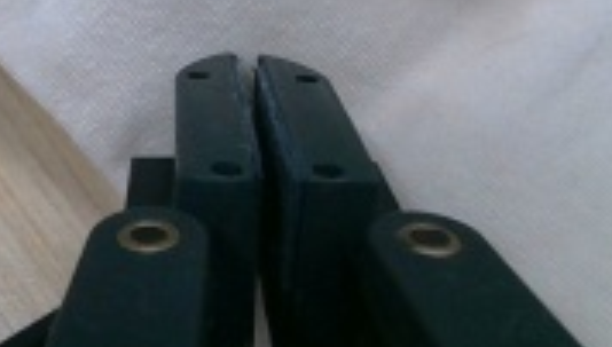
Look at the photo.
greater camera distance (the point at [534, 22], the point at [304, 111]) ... the point at [534, 22]
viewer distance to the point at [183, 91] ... 8.9 centimeters
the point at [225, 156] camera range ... 7.6 centimeters
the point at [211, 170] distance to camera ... 7.5 centimeters
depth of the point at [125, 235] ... 6.6 centimeters
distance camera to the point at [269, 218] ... 8.1 centimeters
